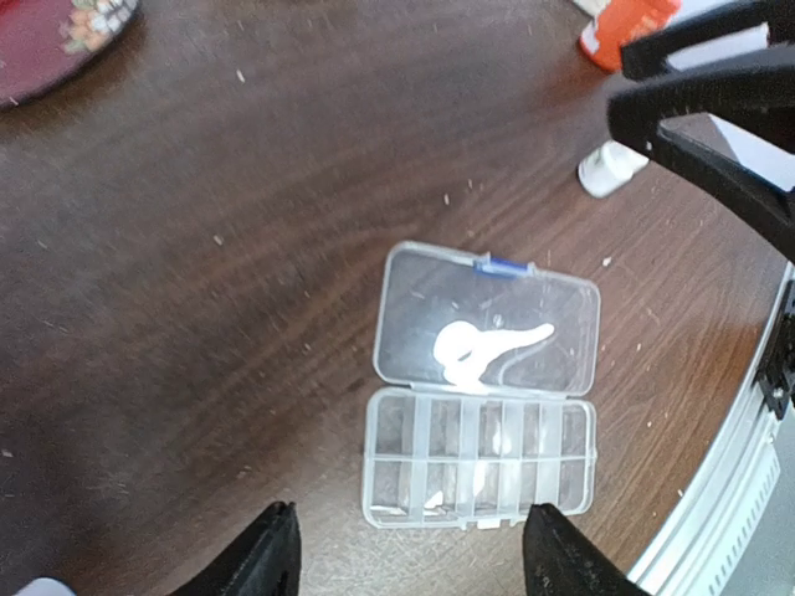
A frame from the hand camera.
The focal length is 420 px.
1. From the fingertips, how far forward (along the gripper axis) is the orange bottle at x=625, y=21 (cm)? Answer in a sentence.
Ignoring sideways offset, the orange bottle at x=625, y=21 is ahead of the fingertips along the gripper's axis by 30.7cm.
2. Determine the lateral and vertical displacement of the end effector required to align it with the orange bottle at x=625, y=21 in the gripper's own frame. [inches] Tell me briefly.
Go 7.6in to the right and 8.3in up.
